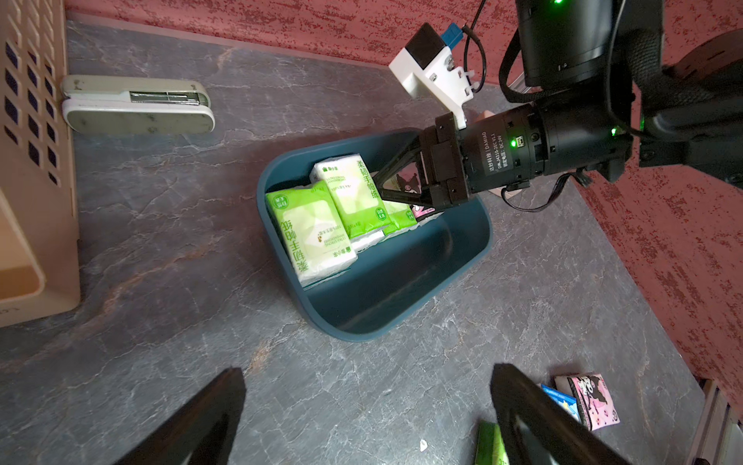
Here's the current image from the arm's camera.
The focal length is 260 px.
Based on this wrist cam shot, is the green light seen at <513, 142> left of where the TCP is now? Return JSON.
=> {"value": false}
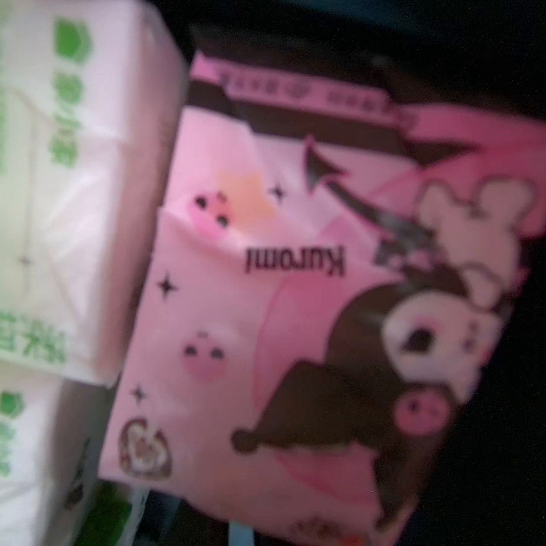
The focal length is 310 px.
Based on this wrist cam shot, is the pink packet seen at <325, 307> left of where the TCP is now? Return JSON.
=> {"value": false}
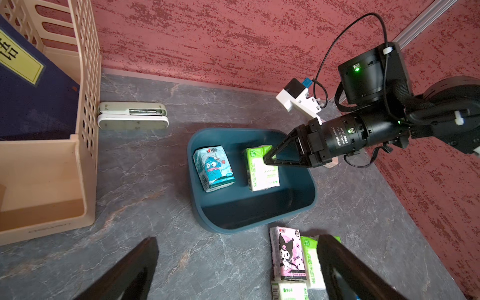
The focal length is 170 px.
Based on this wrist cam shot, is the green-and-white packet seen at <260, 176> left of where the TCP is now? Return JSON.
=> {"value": false}
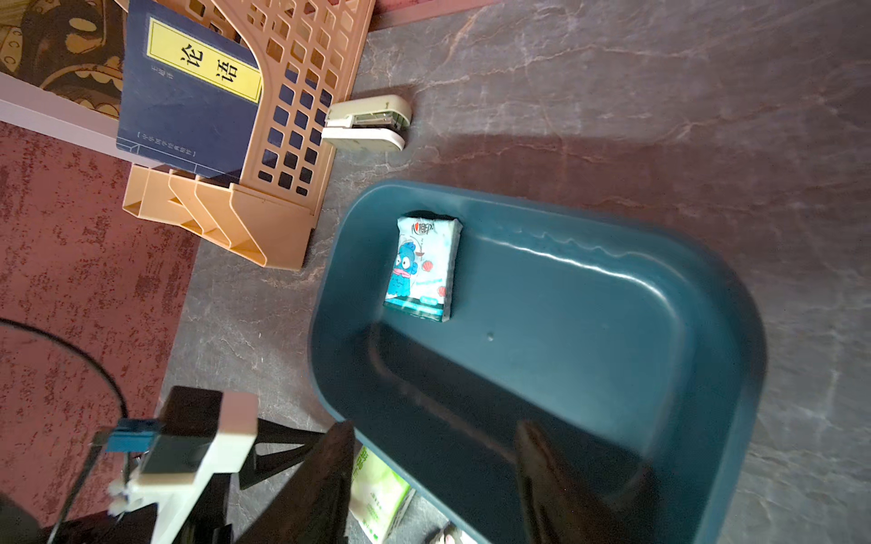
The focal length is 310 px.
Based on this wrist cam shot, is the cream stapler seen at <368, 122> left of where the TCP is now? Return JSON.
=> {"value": true}
